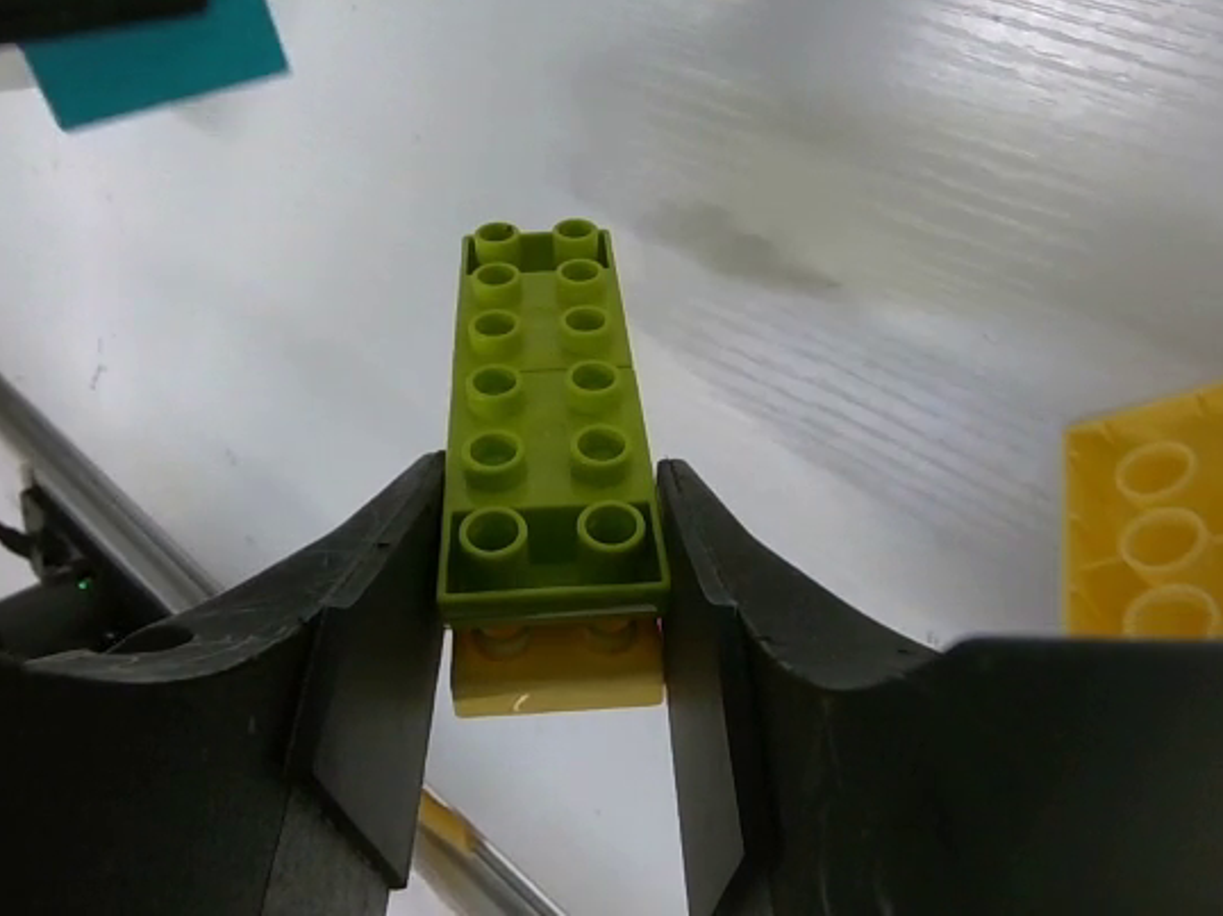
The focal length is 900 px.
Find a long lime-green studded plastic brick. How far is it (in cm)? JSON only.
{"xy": [553, 528], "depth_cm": 12.4}
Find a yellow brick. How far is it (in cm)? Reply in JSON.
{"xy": [1178, 494], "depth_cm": 14.9}
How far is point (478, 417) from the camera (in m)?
0.142
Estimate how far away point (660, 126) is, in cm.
21.6
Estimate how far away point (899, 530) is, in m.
0.205
